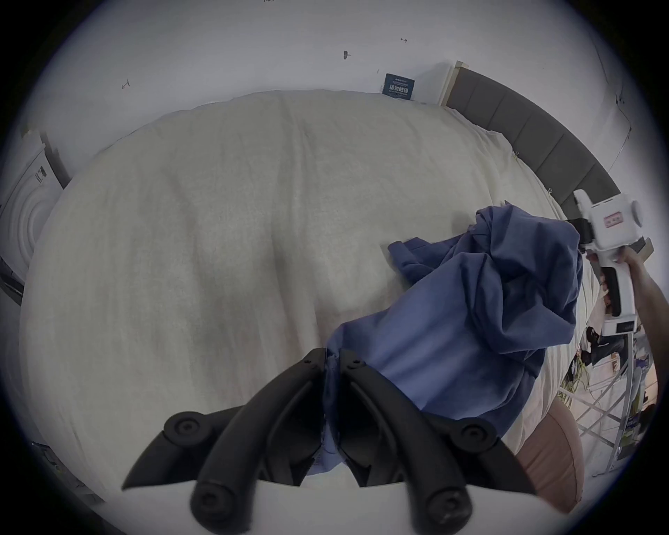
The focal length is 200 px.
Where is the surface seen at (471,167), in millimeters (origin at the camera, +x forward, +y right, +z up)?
(341, 310, 231)

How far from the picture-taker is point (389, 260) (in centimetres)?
19.3

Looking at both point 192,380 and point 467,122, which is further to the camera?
point 467,122

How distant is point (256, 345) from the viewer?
0.455 feet

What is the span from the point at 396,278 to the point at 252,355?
0.144 meters

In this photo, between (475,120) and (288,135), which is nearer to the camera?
(288,135)

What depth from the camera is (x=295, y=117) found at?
35.3 centimetres

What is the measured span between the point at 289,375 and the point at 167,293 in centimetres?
15.5

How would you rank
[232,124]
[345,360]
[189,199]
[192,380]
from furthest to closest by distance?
[232,124]
[189,199]
[192,380]
[345,360]

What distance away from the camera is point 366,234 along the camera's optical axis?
0.669 ft

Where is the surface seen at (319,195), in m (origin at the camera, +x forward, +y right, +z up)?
(0.223, -0.019, 0.087)

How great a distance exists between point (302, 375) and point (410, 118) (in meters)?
0.676

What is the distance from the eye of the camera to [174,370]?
0.114 m

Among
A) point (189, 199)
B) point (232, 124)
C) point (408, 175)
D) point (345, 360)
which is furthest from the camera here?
point (232, 124)

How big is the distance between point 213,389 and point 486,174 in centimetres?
59.1

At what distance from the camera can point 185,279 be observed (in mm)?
153

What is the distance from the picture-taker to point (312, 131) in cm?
31.3

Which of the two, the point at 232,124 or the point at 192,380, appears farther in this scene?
the point at 232,124

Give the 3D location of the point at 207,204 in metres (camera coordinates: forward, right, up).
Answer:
(0.199, -0.155, 0.077)

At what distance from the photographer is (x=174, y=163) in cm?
24.2

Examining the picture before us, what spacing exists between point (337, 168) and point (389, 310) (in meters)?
0.209

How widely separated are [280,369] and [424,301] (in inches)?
4.92

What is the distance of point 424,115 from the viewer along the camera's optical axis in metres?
0.522
